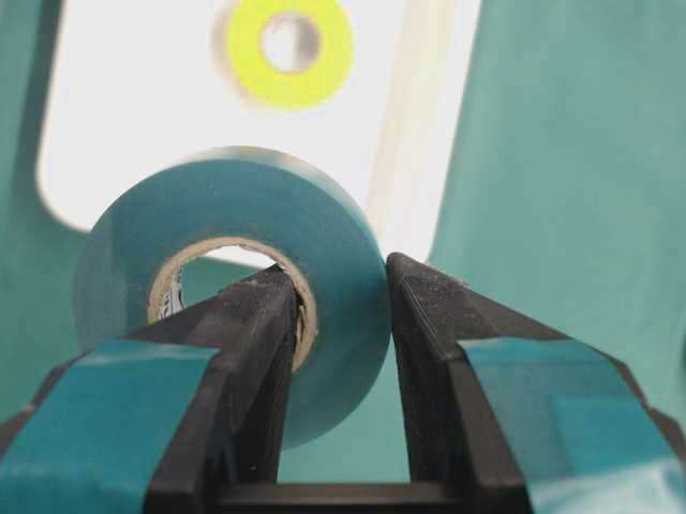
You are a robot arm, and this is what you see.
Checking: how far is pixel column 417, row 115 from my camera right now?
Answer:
About 0.411 metres
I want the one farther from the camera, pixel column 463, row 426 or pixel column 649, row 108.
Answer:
Pixel column 649, row 108
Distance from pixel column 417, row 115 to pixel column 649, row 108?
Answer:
About 0.140 metres
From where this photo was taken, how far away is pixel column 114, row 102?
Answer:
About 0.420 metres
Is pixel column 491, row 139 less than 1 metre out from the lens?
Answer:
Yes
